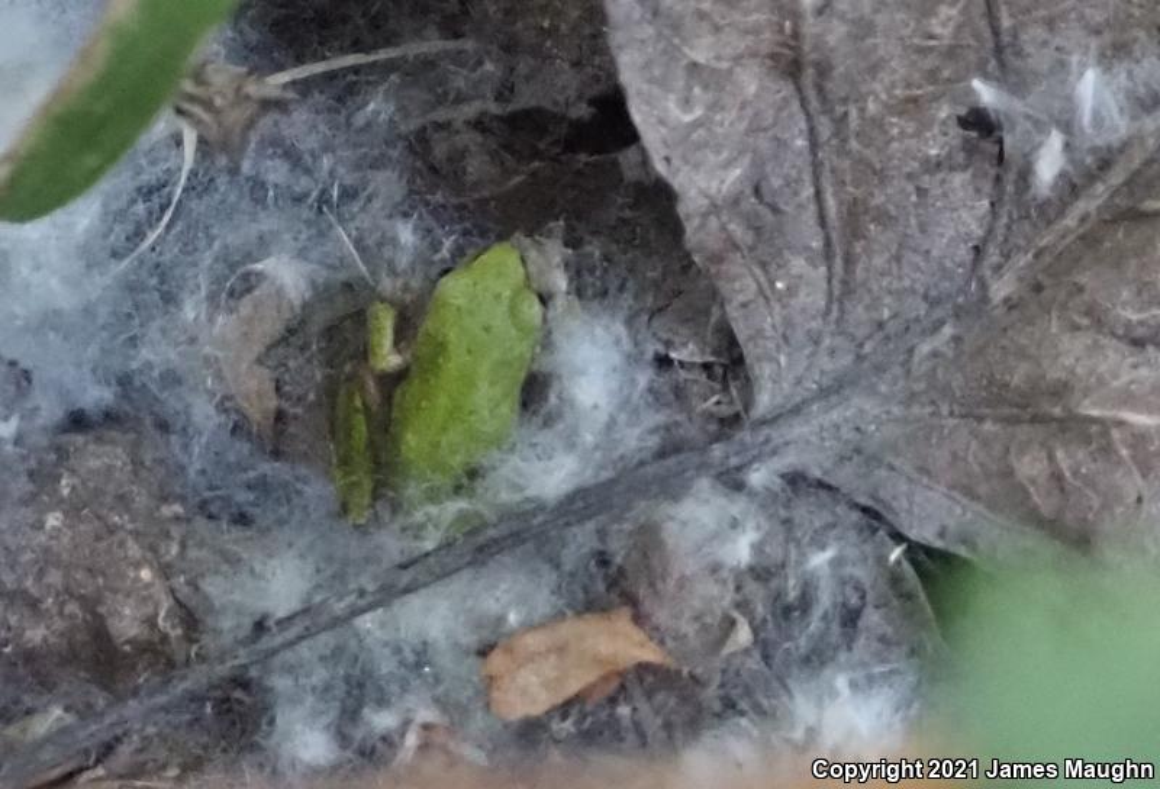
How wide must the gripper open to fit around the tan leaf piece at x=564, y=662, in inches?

0.3

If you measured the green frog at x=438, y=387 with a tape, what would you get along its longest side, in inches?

1.3

